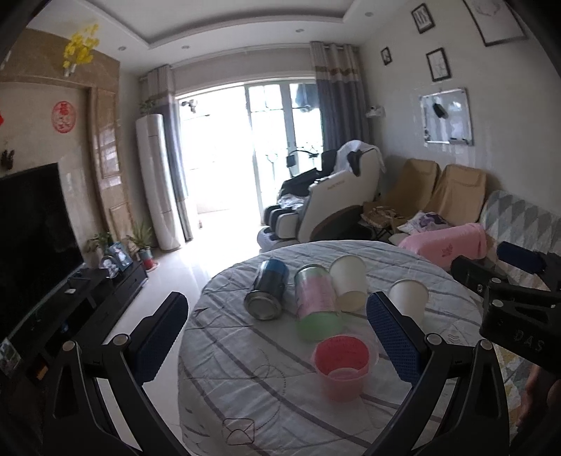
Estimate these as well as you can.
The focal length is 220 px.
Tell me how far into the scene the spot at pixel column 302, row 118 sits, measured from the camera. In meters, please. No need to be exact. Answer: 2.67
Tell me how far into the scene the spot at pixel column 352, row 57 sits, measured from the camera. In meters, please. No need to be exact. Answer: 2.07
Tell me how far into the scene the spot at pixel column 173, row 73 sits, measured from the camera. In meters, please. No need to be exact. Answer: 2.14
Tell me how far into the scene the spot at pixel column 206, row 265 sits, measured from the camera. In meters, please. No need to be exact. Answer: 2.04
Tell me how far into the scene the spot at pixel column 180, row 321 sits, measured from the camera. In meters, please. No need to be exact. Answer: 0.09
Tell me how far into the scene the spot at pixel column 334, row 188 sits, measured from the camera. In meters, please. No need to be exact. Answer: 1.77
